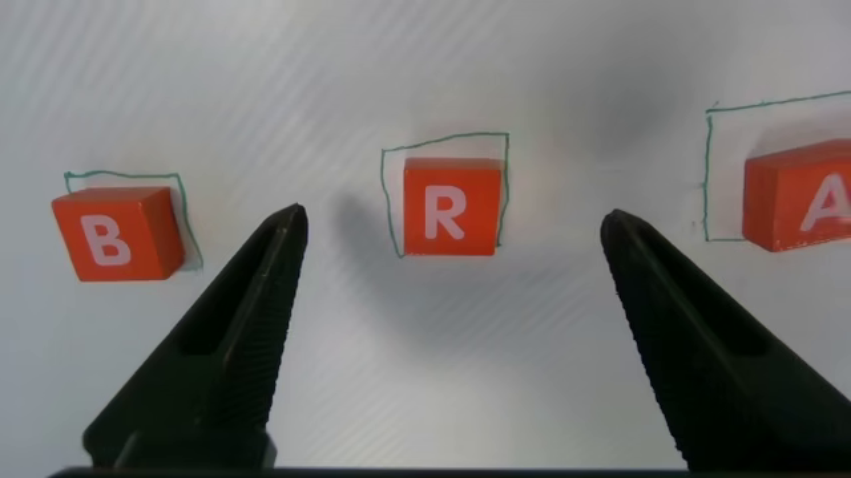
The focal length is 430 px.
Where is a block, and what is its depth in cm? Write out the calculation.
Pixel: (805, 199)
Edge pixels: (796, 149), (796, 248)
Apparent size = 248 − 149 = 99 px
Real size ≈ 3.2 cm
Distance = focal length × real size ÷ apparent size = 430 × 3.2 ÷ 99 = 13.9 cm
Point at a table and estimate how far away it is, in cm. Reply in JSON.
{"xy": [426, 385], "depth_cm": 17.7}
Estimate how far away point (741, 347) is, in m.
0.080
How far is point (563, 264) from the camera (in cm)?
15.6
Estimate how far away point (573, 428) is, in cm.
18.5
